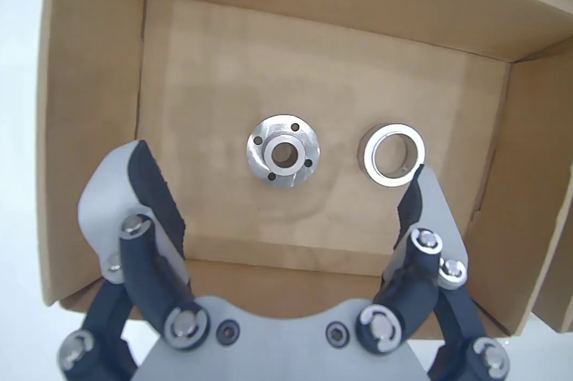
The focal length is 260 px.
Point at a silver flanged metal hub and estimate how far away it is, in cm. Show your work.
Position in the image: (282, 149)
Endpoints: (246, 150), (319, 150)
Apparent size = 319 - 246 = 73 px
Physical size ≈ 5.6 cm
Depth = focal length * physical size / apparent size = 260 * 5.6 / 73 = 19.9 cm
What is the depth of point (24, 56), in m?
0.18
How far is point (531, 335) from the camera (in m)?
0.26
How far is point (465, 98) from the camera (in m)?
0.21
